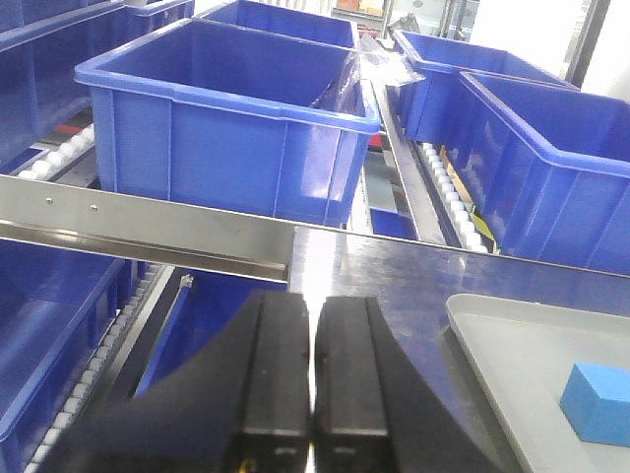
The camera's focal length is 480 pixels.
(1) Which one is more distant from the lens: the blue block located at (x=598, y=400) or the surface at (x=55, y=17)?
Solution: the surface at (x=55, y=17)
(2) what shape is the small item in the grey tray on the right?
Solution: It's a rectangular box shape.
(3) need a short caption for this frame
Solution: A dark gripper above a metal frame with blue bins and a grey tray.
(4) How much distance separates the camera from the surface at (x=94, y=27) (millimetres)?
Solution: 958 mm
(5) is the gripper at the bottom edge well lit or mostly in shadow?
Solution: It's mostly dark, with little detail visible on it.
